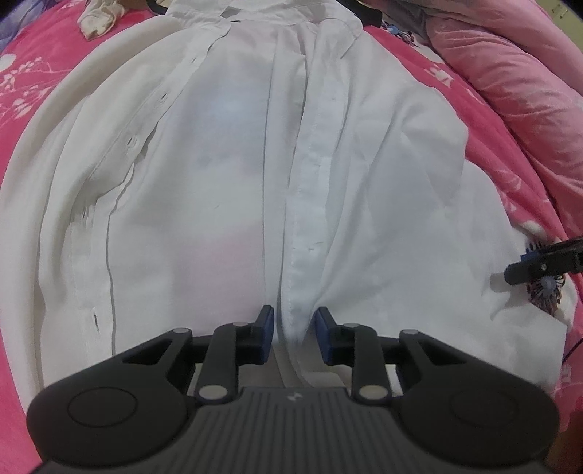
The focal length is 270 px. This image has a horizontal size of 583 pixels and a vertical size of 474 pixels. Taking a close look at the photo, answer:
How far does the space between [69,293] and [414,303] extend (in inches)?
8.60

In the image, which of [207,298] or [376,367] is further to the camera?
[207,298]

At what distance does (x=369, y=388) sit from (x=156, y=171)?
17.4 centimetres

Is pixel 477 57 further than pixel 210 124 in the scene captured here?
Yes

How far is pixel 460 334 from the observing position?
0.16 meters

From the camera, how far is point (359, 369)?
0.07m

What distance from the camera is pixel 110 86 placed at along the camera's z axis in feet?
0.51

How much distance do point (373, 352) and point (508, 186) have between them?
12.46 inches

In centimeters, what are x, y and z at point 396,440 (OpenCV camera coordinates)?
(2.2, 3.9, 4.4)

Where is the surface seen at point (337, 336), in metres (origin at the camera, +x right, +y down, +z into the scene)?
(0.017, 0.032, 0.100)

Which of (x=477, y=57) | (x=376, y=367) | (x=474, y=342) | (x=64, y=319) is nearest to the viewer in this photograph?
(x=376, y=367)

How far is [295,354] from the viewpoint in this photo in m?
0.14

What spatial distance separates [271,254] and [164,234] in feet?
0.22

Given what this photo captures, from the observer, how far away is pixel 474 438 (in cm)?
3.9

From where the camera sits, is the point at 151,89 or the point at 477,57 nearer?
the point at 151,89

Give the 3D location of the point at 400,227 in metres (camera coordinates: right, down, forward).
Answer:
(0.076, -0.017, 0.183)

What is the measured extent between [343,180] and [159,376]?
16.3 cm

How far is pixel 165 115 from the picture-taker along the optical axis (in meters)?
0.18

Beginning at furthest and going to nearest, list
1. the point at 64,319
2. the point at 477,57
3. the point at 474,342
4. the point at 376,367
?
1. the point at 477,57
2. the point at 474,342
3. the point at 64,319
4. the point at 376,367

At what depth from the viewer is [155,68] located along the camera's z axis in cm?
18.5

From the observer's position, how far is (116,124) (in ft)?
0.49

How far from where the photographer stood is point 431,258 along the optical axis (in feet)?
0.59

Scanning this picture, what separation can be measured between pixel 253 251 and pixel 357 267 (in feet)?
0.21
